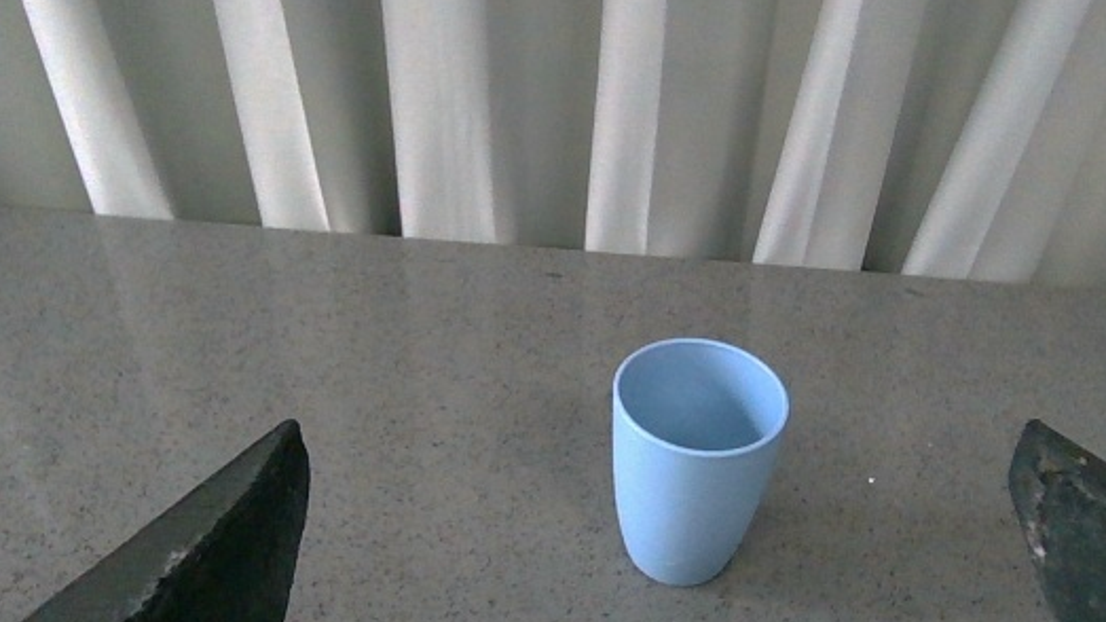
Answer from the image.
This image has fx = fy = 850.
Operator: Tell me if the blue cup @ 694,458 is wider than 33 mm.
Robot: yes
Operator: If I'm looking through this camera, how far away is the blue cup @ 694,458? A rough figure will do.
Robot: Relative to the camera, the blue cup @ 694,458 sits at a depth of 35 cm.
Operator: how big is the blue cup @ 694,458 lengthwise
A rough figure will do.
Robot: Lengthwise, the blue cup @ 694,458 comes in at around 12 cm.
